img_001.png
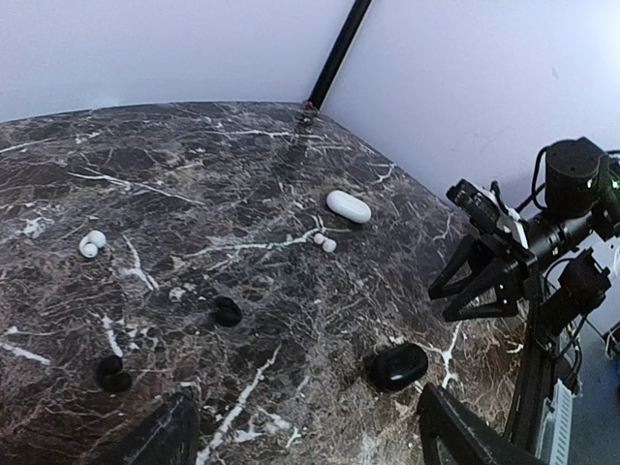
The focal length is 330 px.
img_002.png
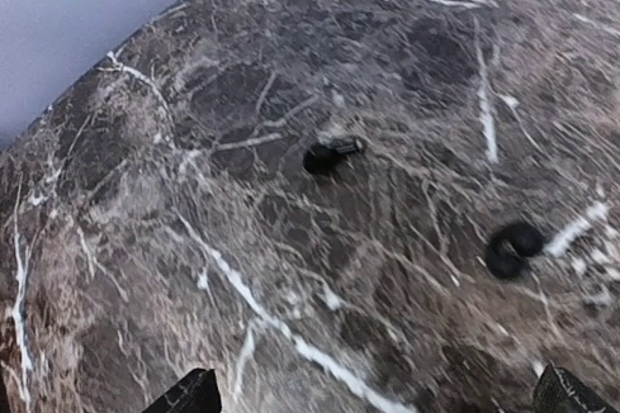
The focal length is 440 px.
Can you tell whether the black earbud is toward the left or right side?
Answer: right
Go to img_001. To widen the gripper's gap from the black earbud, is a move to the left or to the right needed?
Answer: right
